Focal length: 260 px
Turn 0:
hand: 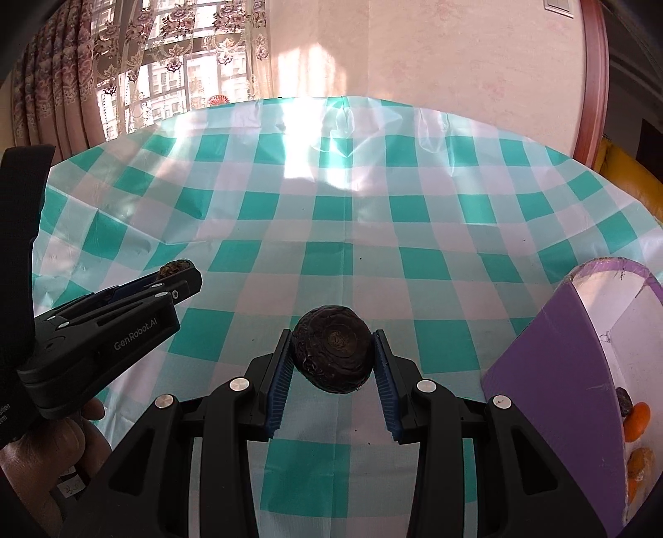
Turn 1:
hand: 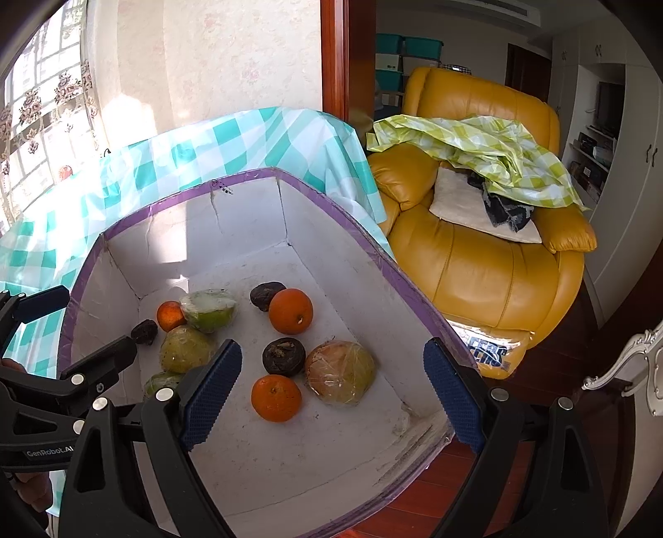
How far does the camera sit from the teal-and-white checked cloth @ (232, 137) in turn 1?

About 18.6 inches.

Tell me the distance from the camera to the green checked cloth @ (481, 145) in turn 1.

About 28.6 inches.

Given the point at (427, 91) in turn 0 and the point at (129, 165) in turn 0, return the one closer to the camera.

The point at (129, 165) in turn 0.

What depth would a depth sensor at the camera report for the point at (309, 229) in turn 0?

About 13.2 inches.

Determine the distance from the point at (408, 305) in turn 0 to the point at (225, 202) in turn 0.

About 12.3 inches.

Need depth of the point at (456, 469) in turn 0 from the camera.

About 1.6 inches.

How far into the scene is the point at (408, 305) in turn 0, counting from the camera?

About 9.5 inches.

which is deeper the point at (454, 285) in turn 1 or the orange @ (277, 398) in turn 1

The point at (454, 285) in turn 1.

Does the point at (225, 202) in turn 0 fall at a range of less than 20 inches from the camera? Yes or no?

Yes.

